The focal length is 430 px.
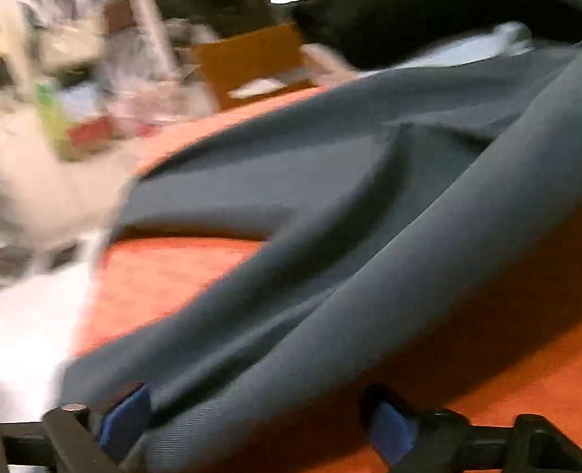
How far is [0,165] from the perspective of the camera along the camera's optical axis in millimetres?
2044

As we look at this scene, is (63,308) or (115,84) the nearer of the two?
(63,308)

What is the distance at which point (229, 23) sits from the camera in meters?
4.48

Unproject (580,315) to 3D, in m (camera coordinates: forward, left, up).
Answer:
(0.168, -0.140, -0.033)

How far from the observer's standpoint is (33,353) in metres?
1.52

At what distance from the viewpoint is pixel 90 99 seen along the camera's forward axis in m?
2.12

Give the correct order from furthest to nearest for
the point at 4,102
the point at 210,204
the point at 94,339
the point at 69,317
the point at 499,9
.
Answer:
the point at 4,102 > the point at 69,317 > the point at 499,9 > the point at 210,204 > the point at 94,339

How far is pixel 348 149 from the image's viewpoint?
0.40 m

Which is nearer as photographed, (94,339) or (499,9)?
(94,339)

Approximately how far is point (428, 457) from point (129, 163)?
2.42m

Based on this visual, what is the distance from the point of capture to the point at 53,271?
81.46 inches

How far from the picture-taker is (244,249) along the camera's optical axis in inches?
12.03

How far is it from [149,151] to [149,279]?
0.34 meters

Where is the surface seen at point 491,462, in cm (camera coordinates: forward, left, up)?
(7.9, -4.7, -4.9)

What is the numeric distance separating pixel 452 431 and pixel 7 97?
8.462 feet

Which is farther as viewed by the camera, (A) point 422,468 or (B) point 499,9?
(B) point 499,9

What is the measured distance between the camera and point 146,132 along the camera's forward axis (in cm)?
222.7

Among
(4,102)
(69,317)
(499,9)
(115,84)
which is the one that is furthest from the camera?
(115,84)

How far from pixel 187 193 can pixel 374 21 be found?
300mm

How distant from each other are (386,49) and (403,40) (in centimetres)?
2.6

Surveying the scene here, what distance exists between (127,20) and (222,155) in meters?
2.20

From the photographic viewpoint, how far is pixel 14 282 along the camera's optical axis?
6.918ft

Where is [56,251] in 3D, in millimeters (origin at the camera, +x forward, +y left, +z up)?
(2268, 1388, -59)
